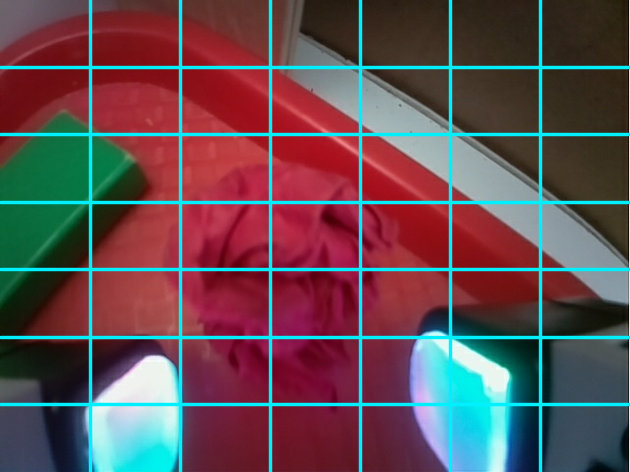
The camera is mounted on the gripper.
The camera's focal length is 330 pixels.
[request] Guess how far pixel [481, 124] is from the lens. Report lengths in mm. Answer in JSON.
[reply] {"result_mm": 120}
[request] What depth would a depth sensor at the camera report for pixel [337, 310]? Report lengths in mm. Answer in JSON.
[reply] {"result_mm": 64}
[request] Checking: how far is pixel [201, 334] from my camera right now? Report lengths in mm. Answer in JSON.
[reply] {"result_mm": 88}
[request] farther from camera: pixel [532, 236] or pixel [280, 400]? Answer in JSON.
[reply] {"result": "pixel [532, 236]"}
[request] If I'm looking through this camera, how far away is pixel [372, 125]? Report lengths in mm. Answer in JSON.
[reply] {"result_mm": 123}
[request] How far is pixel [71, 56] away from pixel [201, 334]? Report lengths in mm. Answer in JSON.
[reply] {"result_mm": 98}
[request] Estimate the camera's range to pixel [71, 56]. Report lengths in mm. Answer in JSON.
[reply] {"result_mm": 98}
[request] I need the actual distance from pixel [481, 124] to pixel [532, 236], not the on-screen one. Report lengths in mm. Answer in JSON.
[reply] {"result_mm": 47}
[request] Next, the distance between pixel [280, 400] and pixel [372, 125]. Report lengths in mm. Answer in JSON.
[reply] {"result_mm": 100}
